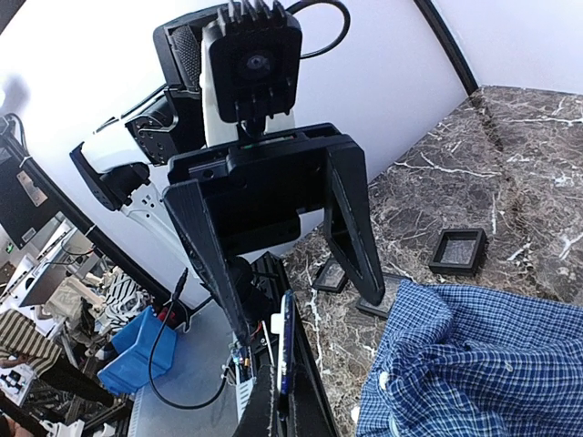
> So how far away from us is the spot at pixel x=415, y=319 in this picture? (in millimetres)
From the lens, the spot at pixel x=415, y=319 is about 330 mm away.
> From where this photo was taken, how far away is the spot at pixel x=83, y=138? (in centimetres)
The estimated depth of the spot at pixel x=83, y=138 from the camera is 60.8 cm.
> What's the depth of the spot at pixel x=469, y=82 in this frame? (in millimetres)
The spot at pixel x=469, y=82 appears at a camera distance of 686 mm.
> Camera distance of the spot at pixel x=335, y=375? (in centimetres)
Looking through the camera, the spot at pixel x=335, y=375 is about 38.7 cm away.
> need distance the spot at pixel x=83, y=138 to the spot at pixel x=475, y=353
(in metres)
The 3D distance between the spot at pixel x=83, y=138 and the spot at pixel x=475, y=353 comes to 0.782 m.
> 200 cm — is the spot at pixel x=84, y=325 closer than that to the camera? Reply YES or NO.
NO.
